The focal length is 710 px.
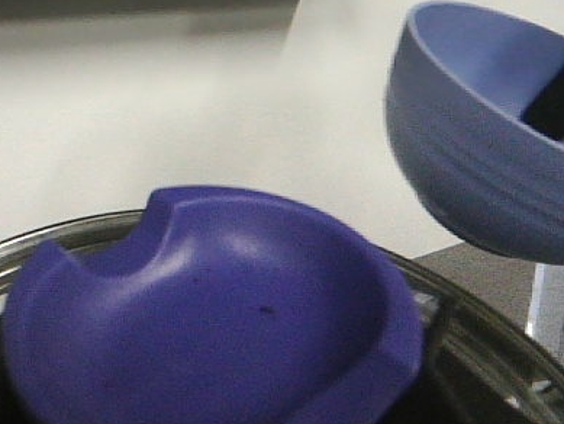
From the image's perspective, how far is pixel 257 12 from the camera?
21.73 inches

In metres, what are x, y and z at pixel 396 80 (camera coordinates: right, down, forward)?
(0.049, -0.057, 0.311)

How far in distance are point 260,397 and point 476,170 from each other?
0.20m

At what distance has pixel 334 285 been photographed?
11.5cm

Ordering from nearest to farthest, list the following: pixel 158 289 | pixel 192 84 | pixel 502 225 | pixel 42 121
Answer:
pixel 158 289 → pixel 502 225 → pixel 42 121 → pixel 192 84

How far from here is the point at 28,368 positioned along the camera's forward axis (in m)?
0.09

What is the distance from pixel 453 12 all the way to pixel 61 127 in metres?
0.28

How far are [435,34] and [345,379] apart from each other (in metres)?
0.27

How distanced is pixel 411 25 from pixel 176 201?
8.18 inches

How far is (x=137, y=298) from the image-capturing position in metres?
0.11

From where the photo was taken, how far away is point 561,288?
730 mm

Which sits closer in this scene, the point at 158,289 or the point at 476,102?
the point at 158,289

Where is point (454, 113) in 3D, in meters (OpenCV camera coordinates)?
(0.064, -0.037, 0.274)

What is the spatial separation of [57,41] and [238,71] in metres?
0.15

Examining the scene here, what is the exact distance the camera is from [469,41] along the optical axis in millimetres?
353

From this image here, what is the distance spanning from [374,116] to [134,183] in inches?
9.67

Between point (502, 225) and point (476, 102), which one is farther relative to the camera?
point (502, 225)

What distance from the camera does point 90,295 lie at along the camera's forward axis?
10.8 centimetres

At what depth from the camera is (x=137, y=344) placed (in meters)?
0.10

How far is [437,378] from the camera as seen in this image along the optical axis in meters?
0.11

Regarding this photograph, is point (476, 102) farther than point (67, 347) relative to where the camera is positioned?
Yes

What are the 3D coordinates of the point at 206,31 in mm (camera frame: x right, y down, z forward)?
(-57, -137, 530)

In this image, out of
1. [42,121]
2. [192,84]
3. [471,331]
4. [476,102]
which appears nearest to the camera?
[471,331]
